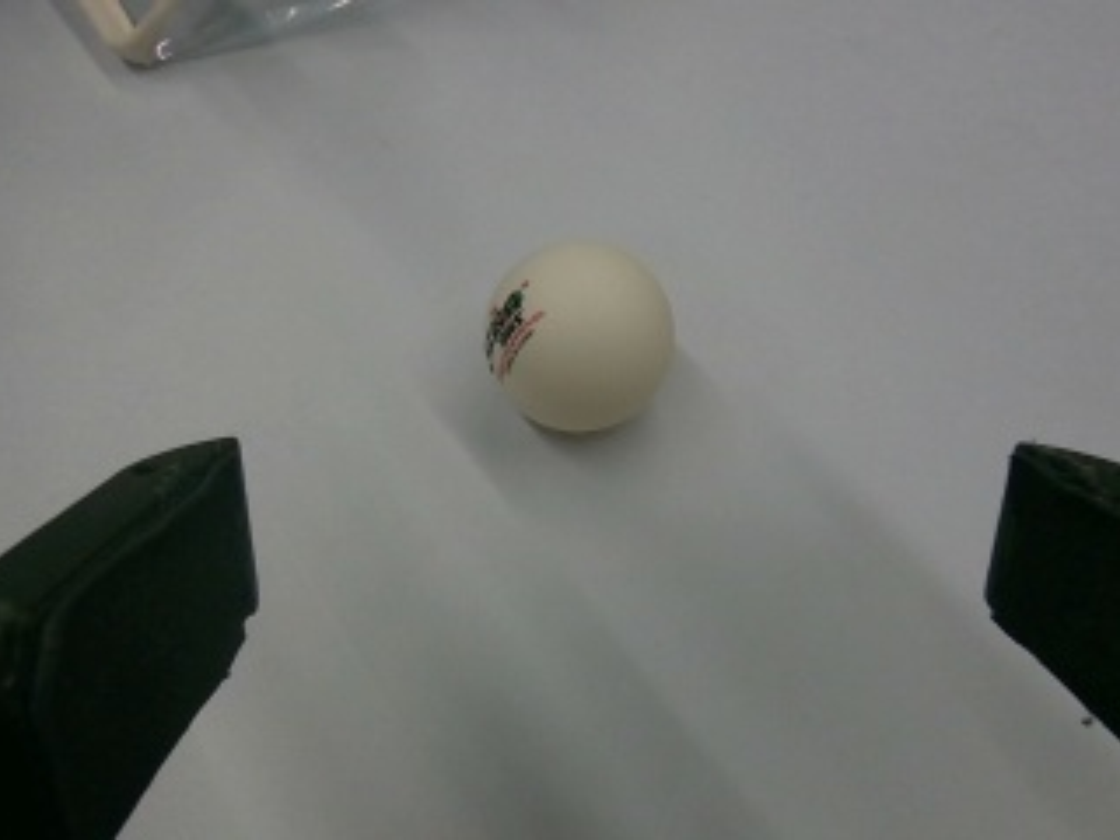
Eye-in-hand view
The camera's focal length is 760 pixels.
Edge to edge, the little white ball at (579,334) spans 0.04 meters.
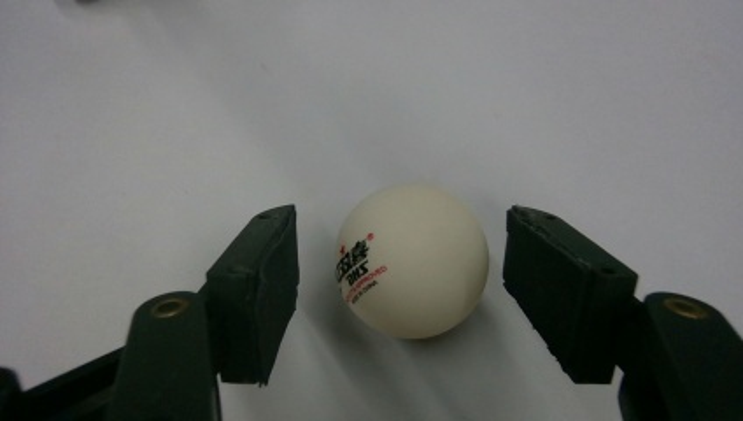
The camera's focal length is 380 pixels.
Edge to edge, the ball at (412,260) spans 0.04 meters.
